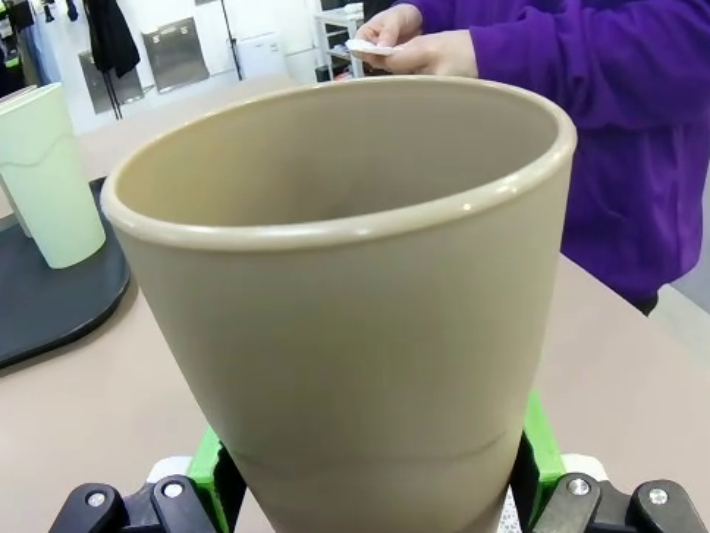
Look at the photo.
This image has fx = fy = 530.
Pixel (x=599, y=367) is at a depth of 0.25 m.
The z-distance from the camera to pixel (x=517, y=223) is 0.06 m.
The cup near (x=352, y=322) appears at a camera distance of 0.06 m.
